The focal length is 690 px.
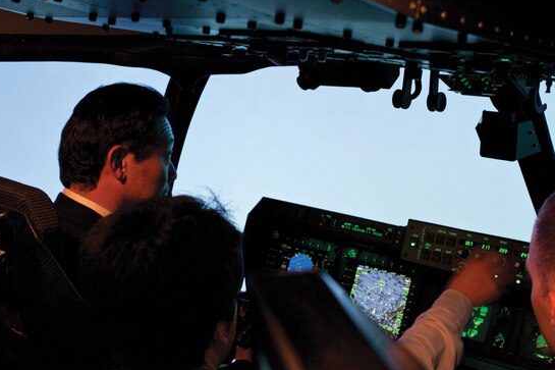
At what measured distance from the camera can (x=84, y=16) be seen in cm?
146

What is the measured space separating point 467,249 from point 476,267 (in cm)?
27

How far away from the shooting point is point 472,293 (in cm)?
167

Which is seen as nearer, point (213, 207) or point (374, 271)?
point (213, 207)

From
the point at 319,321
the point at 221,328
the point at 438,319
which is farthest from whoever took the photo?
the point at 438,319

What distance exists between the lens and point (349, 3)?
0.90 m

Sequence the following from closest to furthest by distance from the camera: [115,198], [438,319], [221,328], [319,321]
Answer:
[319,321] < [221,328] < [438,319] < [115,198]

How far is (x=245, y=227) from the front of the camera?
8.46 ft

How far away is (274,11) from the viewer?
106 centimetres

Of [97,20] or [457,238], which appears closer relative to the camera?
[97,20]

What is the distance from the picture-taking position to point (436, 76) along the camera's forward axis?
1.96m

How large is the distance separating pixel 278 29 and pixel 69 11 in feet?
1.42

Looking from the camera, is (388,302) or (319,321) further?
(388,302)

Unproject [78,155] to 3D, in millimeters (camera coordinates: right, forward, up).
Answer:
(-561, 1954, 84)

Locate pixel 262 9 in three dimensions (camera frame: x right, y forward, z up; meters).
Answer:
(-0.02, 1.06, 0.27)

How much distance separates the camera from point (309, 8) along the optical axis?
99 centimetres

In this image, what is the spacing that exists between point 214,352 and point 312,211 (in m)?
1.21

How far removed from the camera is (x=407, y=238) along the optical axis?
2196mm

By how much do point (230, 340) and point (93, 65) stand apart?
93.5 inches

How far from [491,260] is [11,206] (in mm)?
1288

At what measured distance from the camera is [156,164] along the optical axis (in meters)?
2.03

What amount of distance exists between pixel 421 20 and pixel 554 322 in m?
0.57

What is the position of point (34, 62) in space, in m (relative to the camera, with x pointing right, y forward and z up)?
(-1.05, 2.97, 0.53)
